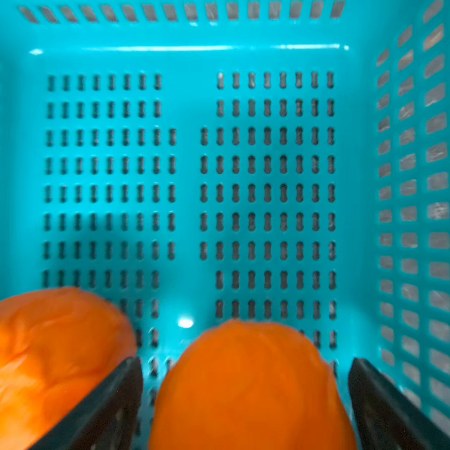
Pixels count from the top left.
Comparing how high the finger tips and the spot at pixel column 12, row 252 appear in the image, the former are lower.
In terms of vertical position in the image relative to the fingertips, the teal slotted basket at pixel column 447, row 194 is further up.
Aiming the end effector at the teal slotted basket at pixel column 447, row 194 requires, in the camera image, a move up.
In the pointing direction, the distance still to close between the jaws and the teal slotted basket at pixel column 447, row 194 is 1.4 inches.
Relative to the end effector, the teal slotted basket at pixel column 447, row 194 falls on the right.
